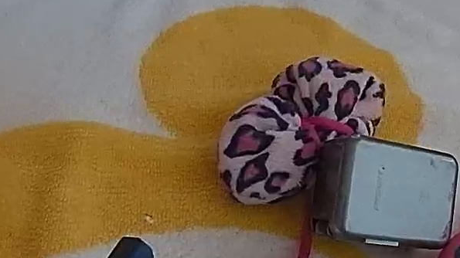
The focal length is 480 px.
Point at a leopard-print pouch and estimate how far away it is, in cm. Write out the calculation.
Position in the image: (296, 129)
Endpoints: (223, 185), (368, 70)
Size in pixels = √((368 - 223)² + (185 - 70)²) = 185 px
Actual size ≈ 8.5 cm
Depth = focal length · actual size / size in pixels = 480 · 8.5 / 185 = 22.1 cm
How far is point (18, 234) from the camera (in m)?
0.18
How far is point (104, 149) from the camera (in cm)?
21.5
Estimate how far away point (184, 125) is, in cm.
23.3
